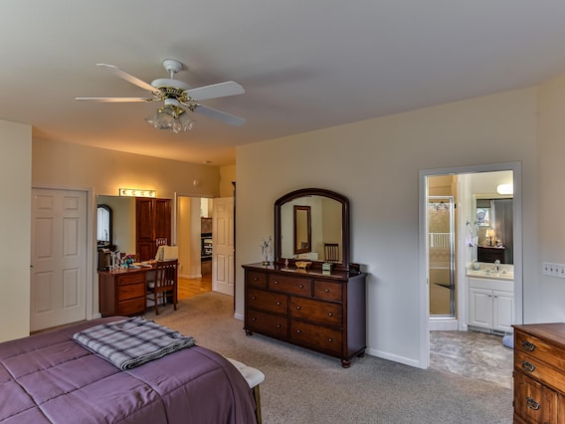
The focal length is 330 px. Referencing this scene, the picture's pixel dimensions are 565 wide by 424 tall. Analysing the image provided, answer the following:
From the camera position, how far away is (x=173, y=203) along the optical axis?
20.5ft

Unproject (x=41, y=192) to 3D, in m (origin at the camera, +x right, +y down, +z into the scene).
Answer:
(-3.36, -0.27, 4.69)

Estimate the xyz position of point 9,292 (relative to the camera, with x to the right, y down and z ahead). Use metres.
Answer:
(-3.12, 0.92, 3.86)

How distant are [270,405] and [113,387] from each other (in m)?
1.48

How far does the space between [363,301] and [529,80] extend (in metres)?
2.57

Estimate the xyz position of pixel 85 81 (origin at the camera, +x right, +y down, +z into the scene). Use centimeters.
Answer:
(-158, -105, 268)

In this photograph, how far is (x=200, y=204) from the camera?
8.01 metres

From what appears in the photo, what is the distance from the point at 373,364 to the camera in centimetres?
341

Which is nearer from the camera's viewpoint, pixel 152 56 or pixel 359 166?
pixel 152 56

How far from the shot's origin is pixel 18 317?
3908 millimetres

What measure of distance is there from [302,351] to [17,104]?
3894 mm

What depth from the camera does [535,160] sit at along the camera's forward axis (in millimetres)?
2693

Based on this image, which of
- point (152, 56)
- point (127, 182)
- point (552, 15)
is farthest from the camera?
point (127, 182)

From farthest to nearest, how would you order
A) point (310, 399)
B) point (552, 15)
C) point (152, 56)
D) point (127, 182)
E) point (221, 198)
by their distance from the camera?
point (221, 198)
point (127, 182)
point (310, 399)
point (152, 56)
point (552, 15)

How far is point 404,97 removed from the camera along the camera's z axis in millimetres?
3004

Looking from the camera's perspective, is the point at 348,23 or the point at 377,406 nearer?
the point at 348,23

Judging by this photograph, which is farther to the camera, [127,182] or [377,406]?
[127,182]

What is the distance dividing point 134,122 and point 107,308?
287 centimetres

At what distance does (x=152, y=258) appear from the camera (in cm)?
589

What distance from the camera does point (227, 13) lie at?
1775 millimetres

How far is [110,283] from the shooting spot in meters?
4.96

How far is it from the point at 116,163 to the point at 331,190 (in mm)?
3631

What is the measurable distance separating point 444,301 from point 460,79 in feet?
10.5
